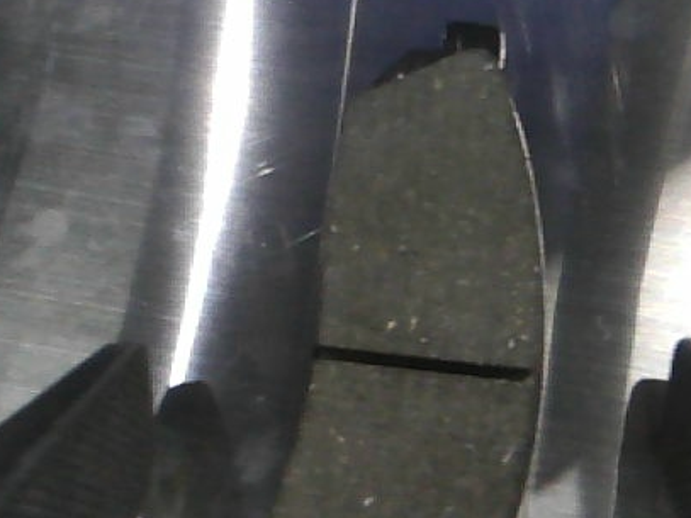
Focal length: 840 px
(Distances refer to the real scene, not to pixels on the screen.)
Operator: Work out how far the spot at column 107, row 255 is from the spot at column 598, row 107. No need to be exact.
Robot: 91 millimeters
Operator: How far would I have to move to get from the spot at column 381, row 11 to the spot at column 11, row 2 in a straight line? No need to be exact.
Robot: My estimate is 71 millimeters.
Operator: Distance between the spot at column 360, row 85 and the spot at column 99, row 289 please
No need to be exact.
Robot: approx 59 millimeters
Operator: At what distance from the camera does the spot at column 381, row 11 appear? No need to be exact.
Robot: About 154 millimeters from the camera.
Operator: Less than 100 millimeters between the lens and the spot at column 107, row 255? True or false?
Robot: false
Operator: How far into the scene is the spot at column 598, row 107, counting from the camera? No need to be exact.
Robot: I'd say 144 millimeters.
